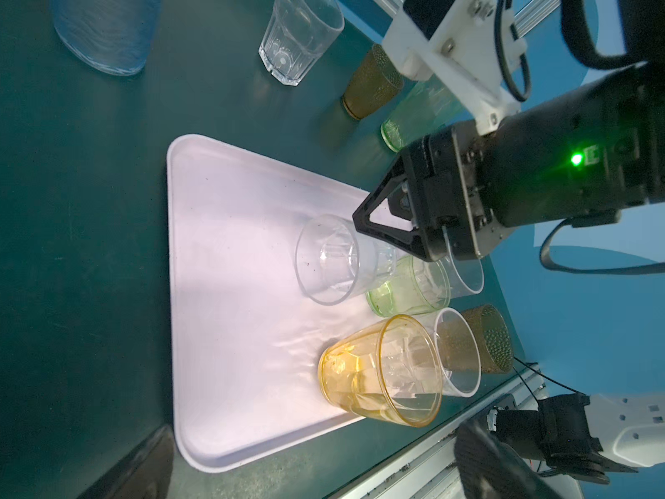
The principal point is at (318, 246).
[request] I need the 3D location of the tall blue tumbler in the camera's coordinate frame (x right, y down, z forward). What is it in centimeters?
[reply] [-15.6, -16.9, 20.8]
